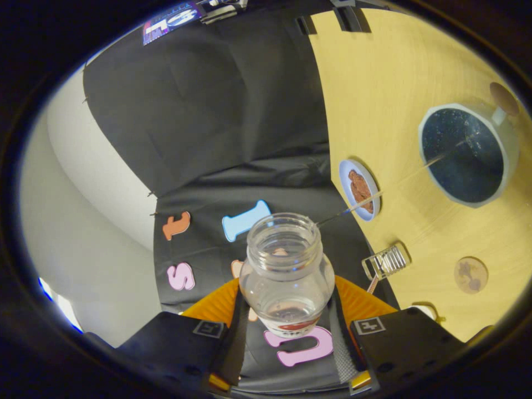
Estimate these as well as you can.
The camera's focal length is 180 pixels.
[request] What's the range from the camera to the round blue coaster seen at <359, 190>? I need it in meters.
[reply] 0.471 m
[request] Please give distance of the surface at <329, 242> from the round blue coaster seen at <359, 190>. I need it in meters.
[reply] 0.364 m
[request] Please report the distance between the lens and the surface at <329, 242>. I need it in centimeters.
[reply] 73.7 cm
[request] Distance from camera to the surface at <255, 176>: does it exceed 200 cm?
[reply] No
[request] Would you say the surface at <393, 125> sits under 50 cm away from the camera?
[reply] Yes
